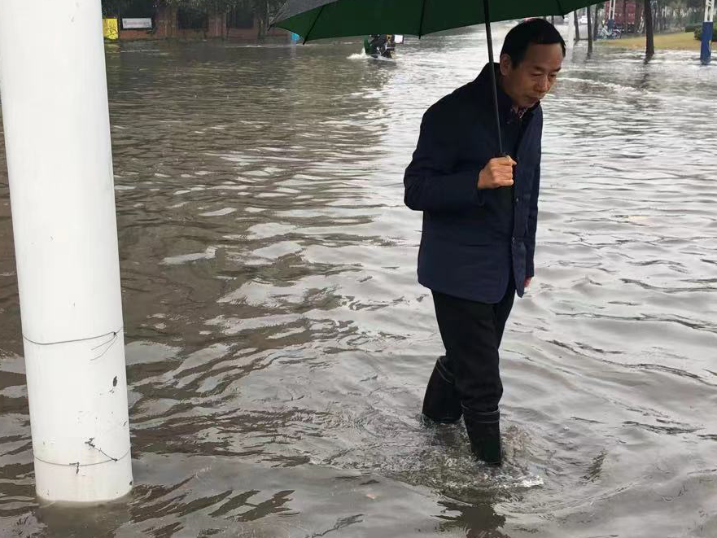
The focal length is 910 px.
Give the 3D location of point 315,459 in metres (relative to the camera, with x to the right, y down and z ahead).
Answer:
(-0.19, 0.82, 3.98)

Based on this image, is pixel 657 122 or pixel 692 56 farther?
pixel 692 56

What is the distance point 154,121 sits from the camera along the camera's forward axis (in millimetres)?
15352

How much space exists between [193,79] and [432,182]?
2263cm

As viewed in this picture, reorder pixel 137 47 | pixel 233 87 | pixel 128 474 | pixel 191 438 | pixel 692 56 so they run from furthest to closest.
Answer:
1. pixel 137 47
2. pixel 692 56
3. pixel 233 87
4. pixel 191 438
5. pixel 128 474

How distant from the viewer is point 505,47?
3473mm

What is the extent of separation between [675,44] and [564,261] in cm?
4578

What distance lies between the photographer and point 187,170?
10.7m

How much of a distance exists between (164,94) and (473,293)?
17.9 meters

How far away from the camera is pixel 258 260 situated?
22.9 feet

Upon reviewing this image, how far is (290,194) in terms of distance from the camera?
940 cm

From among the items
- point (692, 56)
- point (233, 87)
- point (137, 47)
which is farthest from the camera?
point (137, 47)

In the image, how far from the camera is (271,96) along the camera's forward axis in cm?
2003

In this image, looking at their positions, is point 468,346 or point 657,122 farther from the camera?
point 657,122

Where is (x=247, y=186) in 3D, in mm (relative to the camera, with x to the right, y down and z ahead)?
(-1191, -884, 9718)

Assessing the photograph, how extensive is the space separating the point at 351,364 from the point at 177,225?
3476 millimetres

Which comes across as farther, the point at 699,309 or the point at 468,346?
the point at 699,309

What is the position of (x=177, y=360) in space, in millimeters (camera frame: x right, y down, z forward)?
(-1002, 507, 4990)

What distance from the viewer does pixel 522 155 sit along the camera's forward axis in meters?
3.61

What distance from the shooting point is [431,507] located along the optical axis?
11.9ft

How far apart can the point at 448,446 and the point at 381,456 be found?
31 centimetres

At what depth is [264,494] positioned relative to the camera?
12.0 ft

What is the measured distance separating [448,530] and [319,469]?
678 mm
